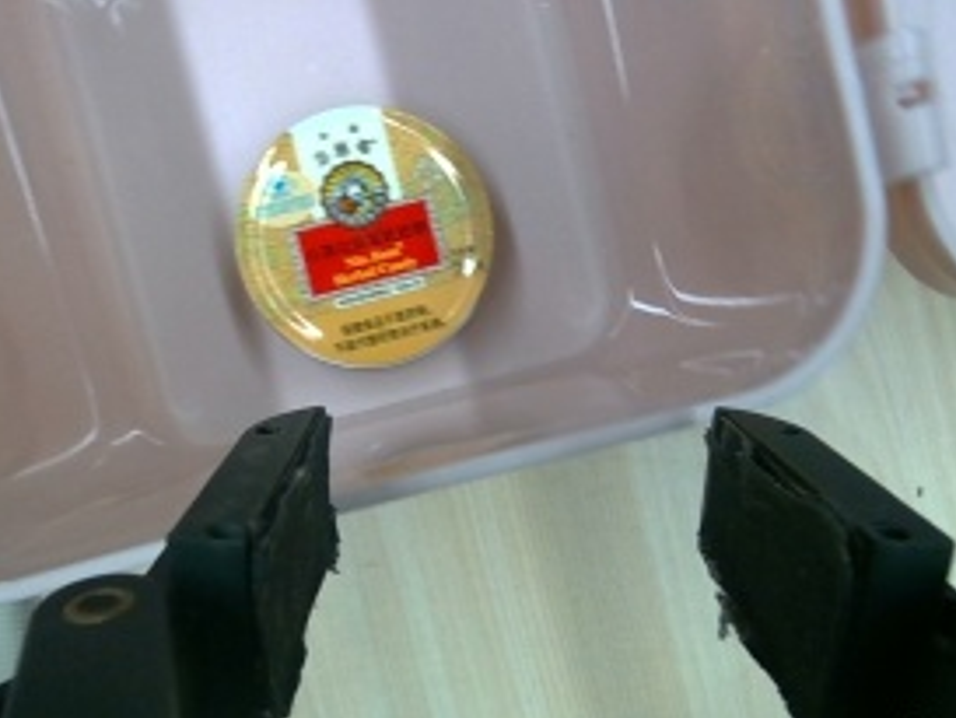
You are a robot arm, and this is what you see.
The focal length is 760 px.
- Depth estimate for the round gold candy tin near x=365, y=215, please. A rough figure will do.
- about 20 cm
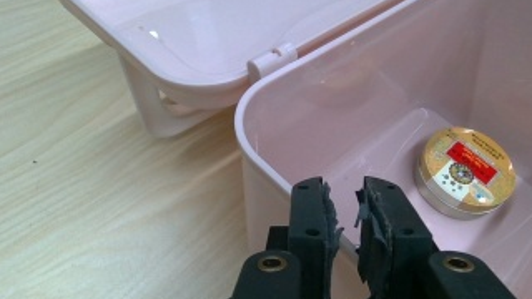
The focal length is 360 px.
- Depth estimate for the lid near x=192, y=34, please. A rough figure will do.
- about 19 cm
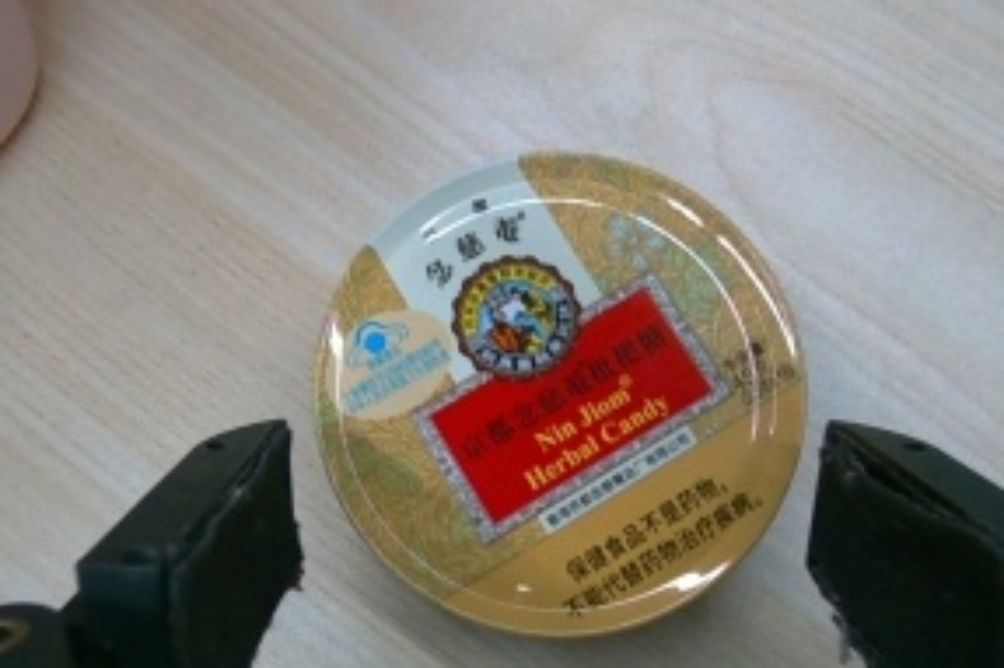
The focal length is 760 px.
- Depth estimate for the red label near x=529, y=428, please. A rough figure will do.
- about 11 cm
